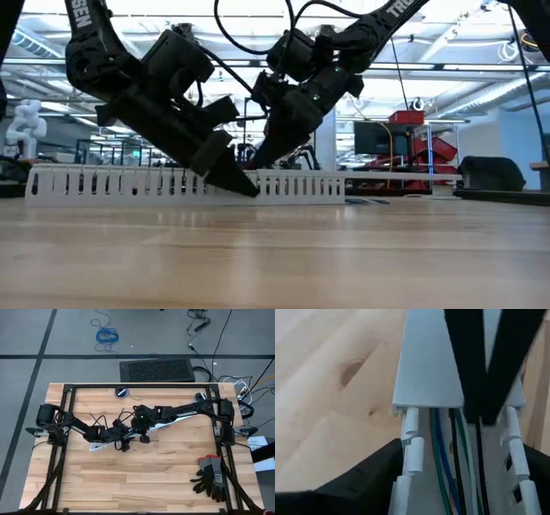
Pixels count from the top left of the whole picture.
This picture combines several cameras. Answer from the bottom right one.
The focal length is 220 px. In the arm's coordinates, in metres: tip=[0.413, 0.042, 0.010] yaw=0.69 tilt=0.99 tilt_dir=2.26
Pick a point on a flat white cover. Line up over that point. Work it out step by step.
Flat white cover: pixel (434, 354)
Where the gripper would land: (456, 451)
Gap right in the picture ≈ -0.011 m
Gap up in the picture ≈ 0.032 m
Picture right, in the arm's axes = (cos(yaw), sin(yaw)) = (cos(0.69), sin(0.69)) = (0.771, 0.637)
Picture up, in the arm's axes = (-sin(yaw), cos(yaw)) = (-0.637, 0.771)
Move = gap right * picture right + gap up * picture up = -0.011 * (0.771, 0.637) + 0.032 * (-0.637, 0.771) = (-0.029, 0.018) m
Goal = tip + move = (0.413, 0.042) + (-0.029, 0.018) = (0.384, 0.060) m
Distance to move = sqrt((-0.029)^2 + 0.018^2) = 0.034 m
Already lined up (within 0.02 m)? 0.034 >= 0.02, so no
